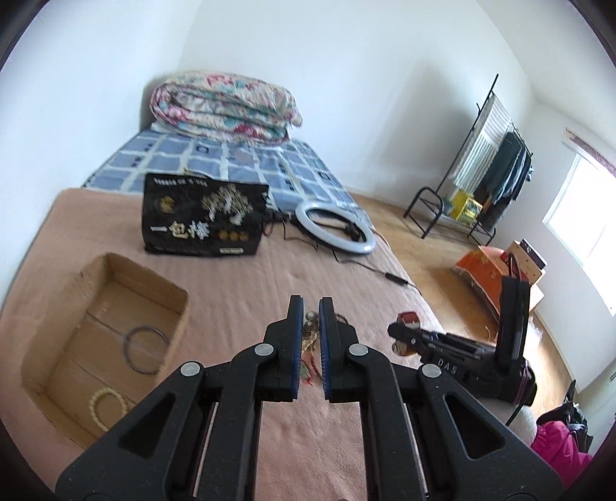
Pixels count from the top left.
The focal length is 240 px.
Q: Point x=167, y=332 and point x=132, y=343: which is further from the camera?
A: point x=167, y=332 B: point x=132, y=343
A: A
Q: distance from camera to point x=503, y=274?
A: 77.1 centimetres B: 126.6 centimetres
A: B
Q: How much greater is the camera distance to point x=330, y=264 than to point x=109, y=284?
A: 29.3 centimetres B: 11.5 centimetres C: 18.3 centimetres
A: A
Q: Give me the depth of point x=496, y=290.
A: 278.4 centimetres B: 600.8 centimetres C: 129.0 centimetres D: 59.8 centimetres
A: C
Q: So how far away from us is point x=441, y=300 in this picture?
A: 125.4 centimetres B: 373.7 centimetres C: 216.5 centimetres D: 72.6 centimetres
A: A
